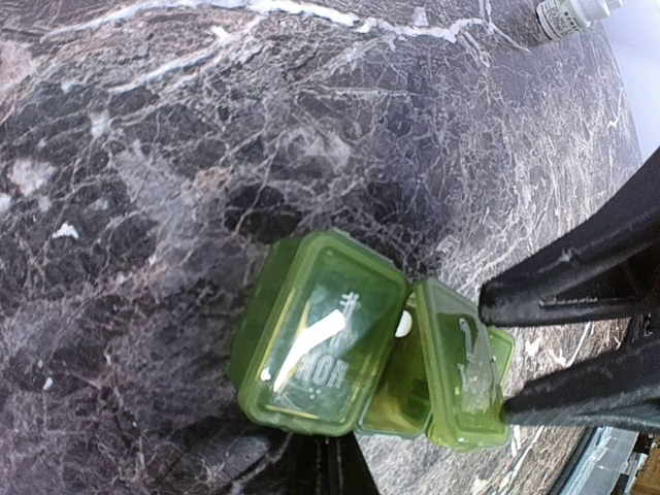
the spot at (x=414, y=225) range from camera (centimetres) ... 11.2
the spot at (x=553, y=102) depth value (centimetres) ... 17.7
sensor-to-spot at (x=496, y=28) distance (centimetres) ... 14.6
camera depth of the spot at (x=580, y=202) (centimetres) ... 19.4
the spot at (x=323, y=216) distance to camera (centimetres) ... 9.6
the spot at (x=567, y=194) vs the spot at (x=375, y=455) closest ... spot at (x=375, y=455)
